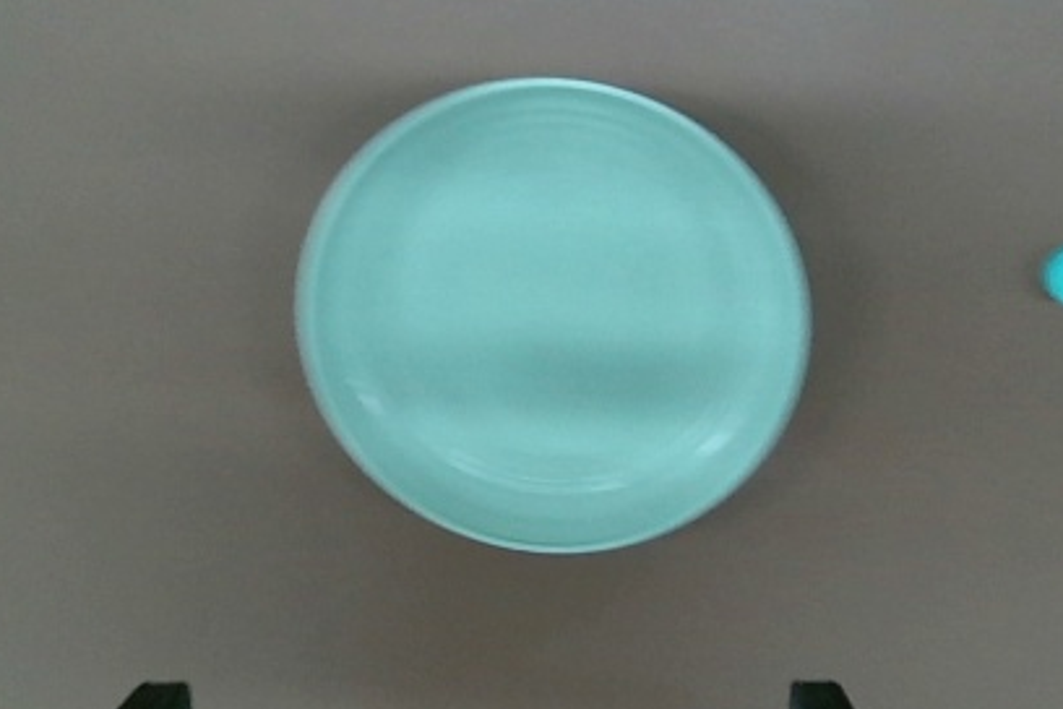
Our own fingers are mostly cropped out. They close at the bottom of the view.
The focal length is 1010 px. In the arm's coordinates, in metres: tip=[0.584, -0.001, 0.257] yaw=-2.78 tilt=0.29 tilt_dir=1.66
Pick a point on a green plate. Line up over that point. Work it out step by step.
Green plate: pixel (553, 298)
Where the gripper would land: (581, 241)
Error right in the image ~ -0.011 m
Error up in the image ~ -0.025 m
Image right, in the arm's axes = (cos(yaw), sin(yaw)) = (cos(-2.78), sin(-2.78)) = (-0.935, -0.354)
Image up, in the arm's axes = (-sin(yaw), cos(yaw)) = (0.354, -0.935)
Move = error right * image right + error up * image up = -0.011 * (-0.935, -0.354) + (-0.025) * (0.354, -0.935) = (0.001, 0.027) m
Target = tip + move = (0.584, -0.001) + (0.001, 0.027) = (0.585, 0.026) m
Distance to move = sqrt(0.001**2 + 0.027**2) = 0.027 m
Lined up to begin with (within 0.02 m)? 0.027 >= 0.02, so no
